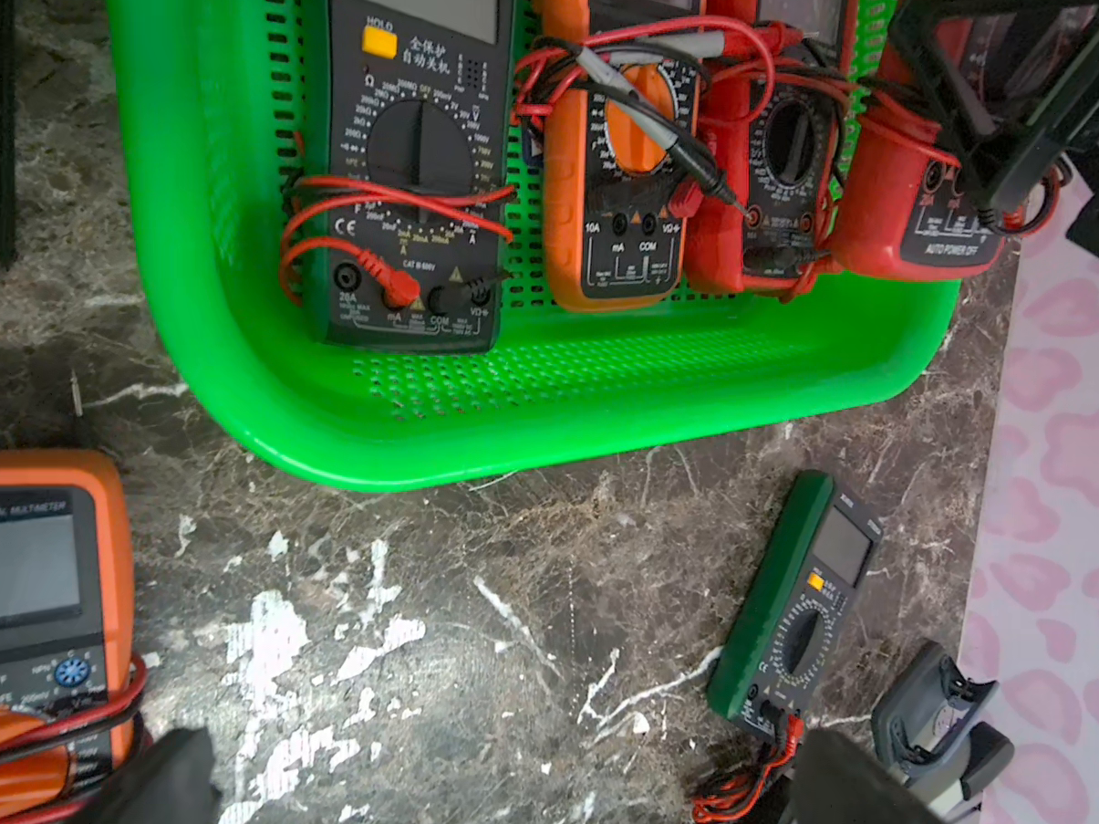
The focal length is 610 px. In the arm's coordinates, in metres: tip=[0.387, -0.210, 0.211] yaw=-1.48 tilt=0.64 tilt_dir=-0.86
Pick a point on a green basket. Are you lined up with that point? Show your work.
Green basket: at (502, 439)
Going straight down, the gripper lands at: (269, 494)
Offset right in the image: about 0.055 m
Offset up in the image: about 0.030 m
Image right, in the arm's axes = (cos(yaw), sin(yaw)) = (cos(-1.48), sin(-1.48)) = (0.091, -0.996)
Image up, in the arm's axes = (-sin(yaw), cos(yaw)) = (0.996, 0.091)
Move = offset right * image right + offset up * image up = 0.055 * (0.091, -0.996) + 0.030 * (0.996, 0.091) = (0.035, -0.052) m
Goal = tip + move = (0.387, -0.210) + (0.035, -0.052) = (0.422, -0.262) m
Distance to move = sqrt(0.035^2 + (-0.052)^2) = 0.063 m
Lined up (within 0.02 m)? 0.063 >= 0.02, so no
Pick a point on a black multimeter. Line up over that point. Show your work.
Black multimeter: at (420, 108)
Going straight down, the gripper lands at: (269, 494)
Offset right in the image: about 0.051 m
Offset up in the image: about 0.141 m
Image right, in the arm's axes = (cos(yaw), sin(yaw)) = (cos(-1.48), sin(-1.48)) = (0.091, -0.996)
Image up, in the arm's axes = (-sin(yaw), cos(yaw)) = (0.996, 0.091)
Move = offset right * image right + offset up * image up = 0.051 * (0.091, -0.996) + 0.141 * (0.996, 0.091) = (0.145, -0.038) m
Goal = tip + move = (0.387, -0.210) + (0.145, -0.038) = (0.532, -0.248) m
Distance to move = sqrt(0.145^2 + (-0.038)^2) = 0.150 m
Lined up already (within 0.02 m)? 0.150 >= 0.02, so no
